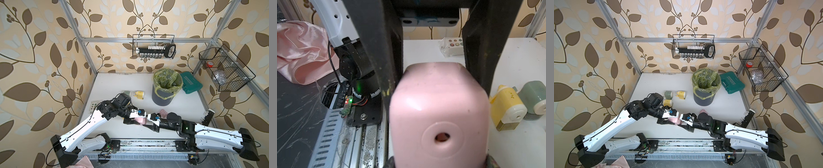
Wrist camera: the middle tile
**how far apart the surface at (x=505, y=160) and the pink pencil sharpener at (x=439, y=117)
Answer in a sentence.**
A string stretched from the surface at (x=505, y=160) to the pink pencil sharpener at (x=439, y=117) would measure 308 millimetres.

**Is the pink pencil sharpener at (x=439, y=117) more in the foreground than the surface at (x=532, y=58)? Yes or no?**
Yes.

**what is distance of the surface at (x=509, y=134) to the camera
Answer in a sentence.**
In this image, the depth of the surface at (x=509, y=134) is roughly 315 millimetres.

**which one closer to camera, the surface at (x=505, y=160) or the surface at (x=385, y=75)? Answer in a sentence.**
Depth-wise, of the surface at (x=505, y=160) and the surface at (x=385, y=75), the nearer is the surface at (x=385, y=75).

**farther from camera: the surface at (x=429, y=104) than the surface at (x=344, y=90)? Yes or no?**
No.

